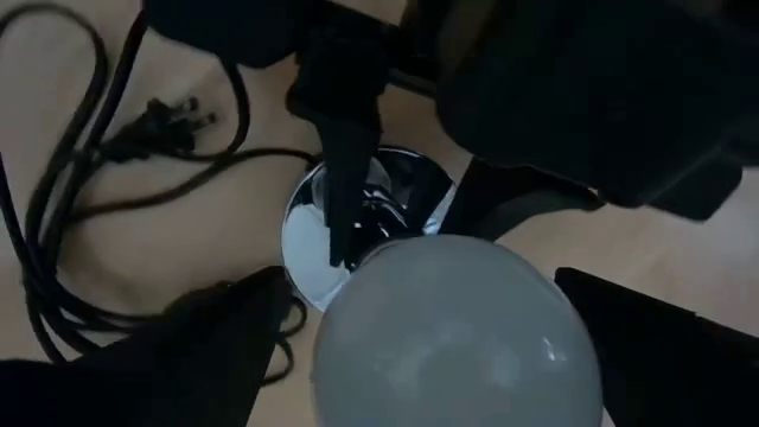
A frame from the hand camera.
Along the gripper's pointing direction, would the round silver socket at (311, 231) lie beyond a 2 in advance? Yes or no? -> Yes.
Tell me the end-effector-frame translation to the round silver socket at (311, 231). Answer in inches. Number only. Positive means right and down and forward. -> [-1.9, 0.9, 3.6]
